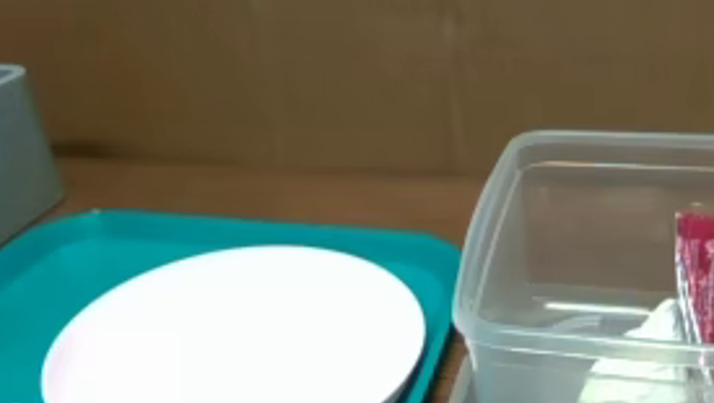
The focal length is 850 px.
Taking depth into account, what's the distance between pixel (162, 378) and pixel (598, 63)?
35.1 cm
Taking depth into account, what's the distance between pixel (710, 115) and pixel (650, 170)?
19.2 cm
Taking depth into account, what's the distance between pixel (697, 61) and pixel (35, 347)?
44.2 cm
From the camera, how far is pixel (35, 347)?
46.7 cm
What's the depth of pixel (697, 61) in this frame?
54.6 cm
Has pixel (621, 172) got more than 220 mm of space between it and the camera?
Yep
